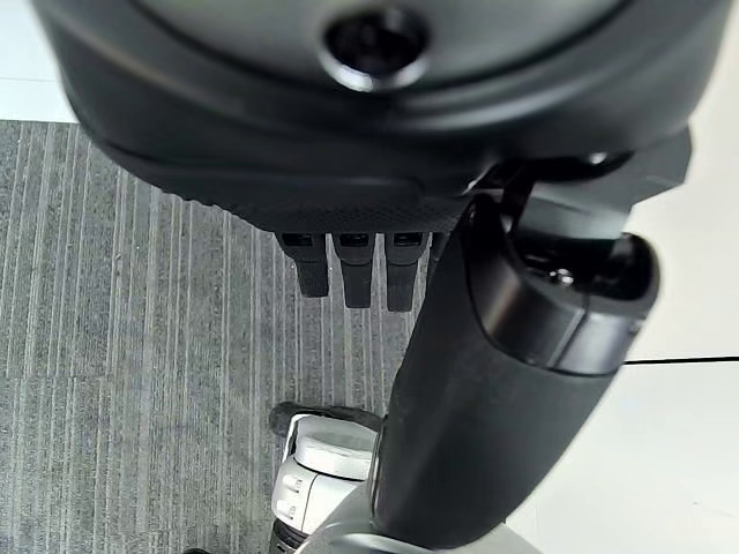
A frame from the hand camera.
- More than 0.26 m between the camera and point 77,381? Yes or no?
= Yes
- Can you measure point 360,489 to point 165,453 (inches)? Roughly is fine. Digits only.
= 21
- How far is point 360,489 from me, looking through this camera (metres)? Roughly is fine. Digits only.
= 0.15
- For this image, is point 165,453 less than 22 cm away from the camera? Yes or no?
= No
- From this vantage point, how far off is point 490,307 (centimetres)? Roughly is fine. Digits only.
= 6
